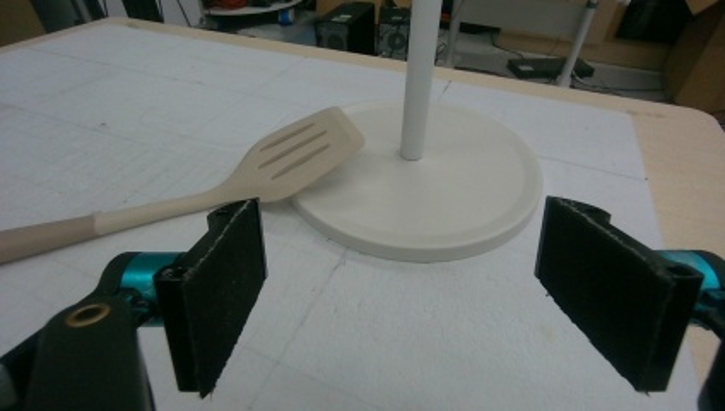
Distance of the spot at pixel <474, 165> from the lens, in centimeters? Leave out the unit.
29.8
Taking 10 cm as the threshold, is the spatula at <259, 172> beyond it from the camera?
Yes.
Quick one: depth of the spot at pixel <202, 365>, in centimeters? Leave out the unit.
6.9
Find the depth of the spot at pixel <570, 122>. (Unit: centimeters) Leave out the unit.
37.6
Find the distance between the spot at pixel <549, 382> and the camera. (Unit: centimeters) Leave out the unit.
18.0
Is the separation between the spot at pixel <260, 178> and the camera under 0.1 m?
No.
